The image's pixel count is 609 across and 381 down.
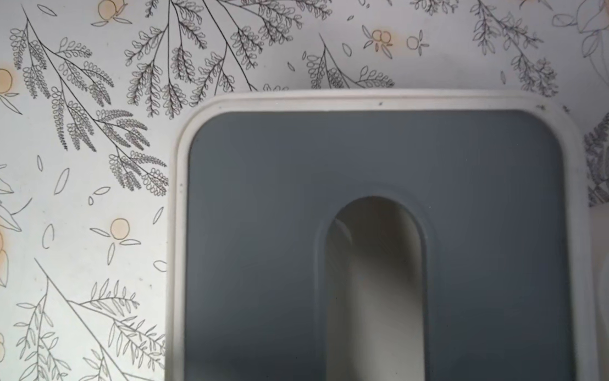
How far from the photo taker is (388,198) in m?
0.116

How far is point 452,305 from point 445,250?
0.050 feet

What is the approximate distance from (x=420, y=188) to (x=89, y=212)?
0.144 meters

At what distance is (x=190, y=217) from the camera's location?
110 mm

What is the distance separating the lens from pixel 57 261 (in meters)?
0.160

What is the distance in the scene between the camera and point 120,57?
0.172 metres

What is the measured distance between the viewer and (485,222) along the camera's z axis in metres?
0.118

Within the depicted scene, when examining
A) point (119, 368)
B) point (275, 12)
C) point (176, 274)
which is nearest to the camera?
point (176, 274)

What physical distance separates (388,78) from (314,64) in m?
0.036

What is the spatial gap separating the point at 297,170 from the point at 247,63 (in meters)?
0.085

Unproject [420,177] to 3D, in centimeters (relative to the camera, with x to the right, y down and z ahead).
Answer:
(3.5, -0.3, 11.8)

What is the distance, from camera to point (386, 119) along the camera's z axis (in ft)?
0.392

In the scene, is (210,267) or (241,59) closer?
(210,267)

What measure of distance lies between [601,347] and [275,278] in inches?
3.87

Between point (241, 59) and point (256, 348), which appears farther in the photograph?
point (241, 59)

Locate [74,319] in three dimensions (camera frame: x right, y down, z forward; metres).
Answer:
(-0.107, 0.056, 0.158)

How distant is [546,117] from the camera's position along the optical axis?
0.123 metres

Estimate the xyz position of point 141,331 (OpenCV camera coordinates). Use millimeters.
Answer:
(-75, 60, 161)

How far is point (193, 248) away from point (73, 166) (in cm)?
9.8

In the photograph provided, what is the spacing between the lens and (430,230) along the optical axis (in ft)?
0.382

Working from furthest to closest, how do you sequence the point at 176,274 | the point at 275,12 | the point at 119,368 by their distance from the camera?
the point at 275,12 → the point at 119,368 → the point at 176,274

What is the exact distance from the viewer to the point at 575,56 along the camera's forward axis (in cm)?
19.2

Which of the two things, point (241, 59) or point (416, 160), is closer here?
point (416, 160)
